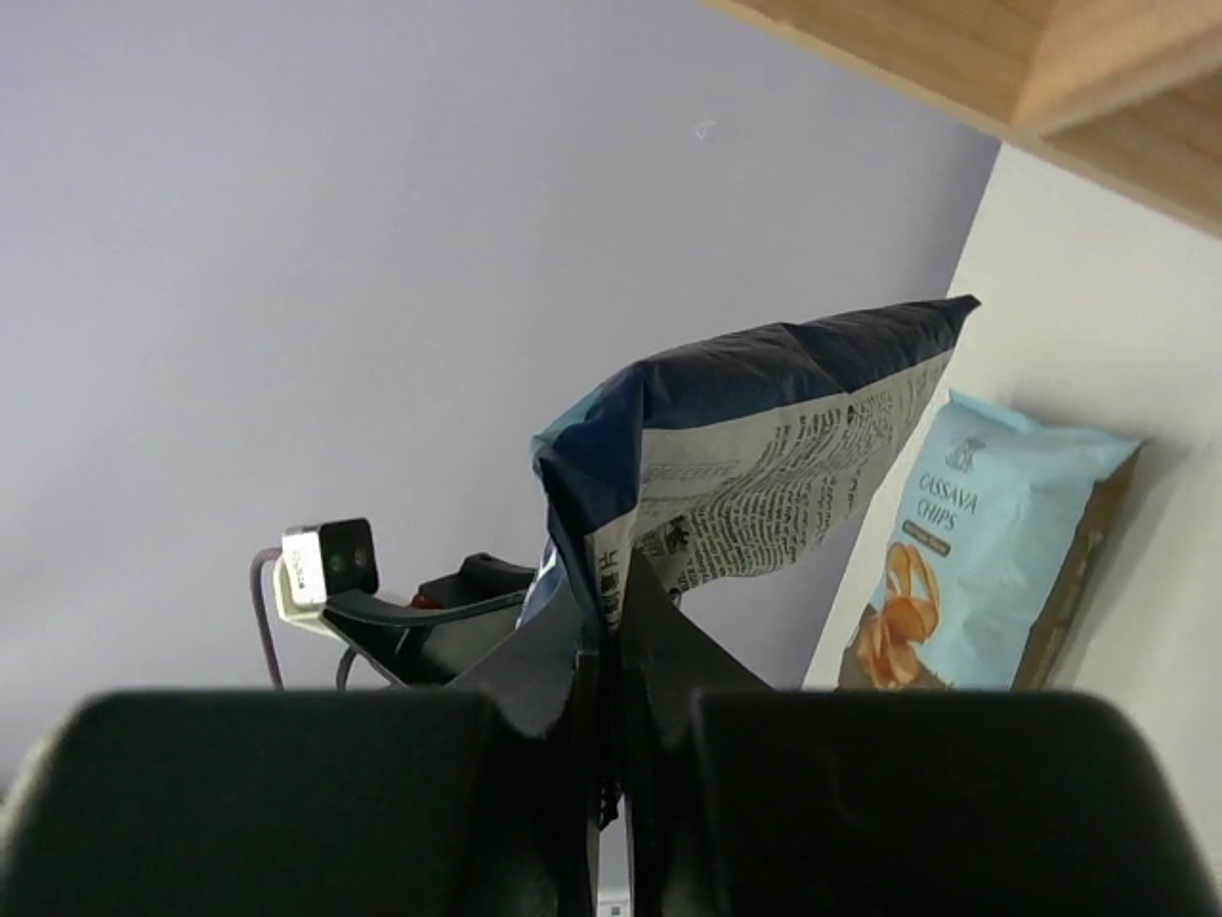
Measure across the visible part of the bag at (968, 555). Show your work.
True size ≈ 12.3 cm
Edge pixels: (895, 529), (1080, 596)
Size in the image = √((1080 - 895)² + (596 - 529)²) = 197 px
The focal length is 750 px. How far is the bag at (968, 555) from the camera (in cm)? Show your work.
Depth = focal length × true size / size in the image = 750 × 12.3 / 197 = 46.8 cm
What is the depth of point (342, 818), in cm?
3.0
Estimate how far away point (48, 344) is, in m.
0.678
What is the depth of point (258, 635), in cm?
73.8
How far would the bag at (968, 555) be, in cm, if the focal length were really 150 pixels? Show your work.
Depth = focal length × true size / size in the image = 150 × 12.3 / 197 = 9.4 cm
